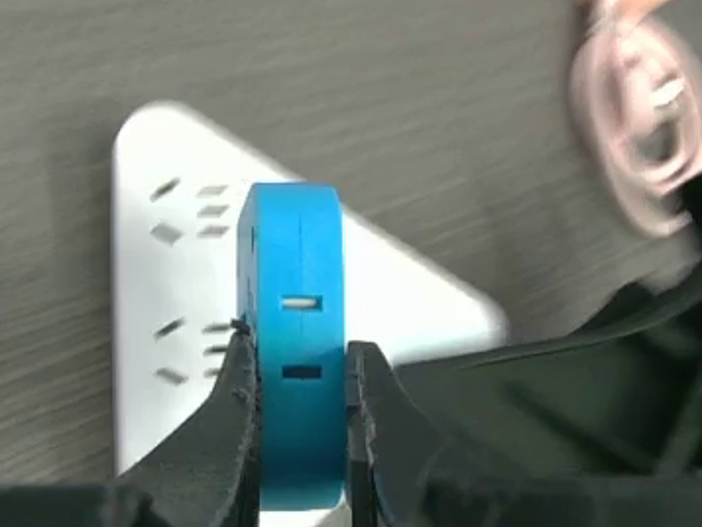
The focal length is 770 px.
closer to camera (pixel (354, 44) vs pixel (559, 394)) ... pixel (559, 394)
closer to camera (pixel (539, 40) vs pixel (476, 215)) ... pixel (476, 215)
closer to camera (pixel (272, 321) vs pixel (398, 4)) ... pixel (272, 321)
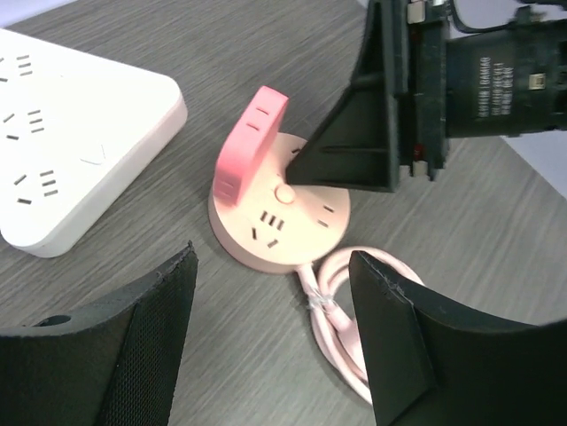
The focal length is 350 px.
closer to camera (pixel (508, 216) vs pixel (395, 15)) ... pixel (395, 15)
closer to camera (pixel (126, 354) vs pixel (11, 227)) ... pixel (126, 354)
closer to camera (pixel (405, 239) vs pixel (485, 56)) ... pixel (485, 56)
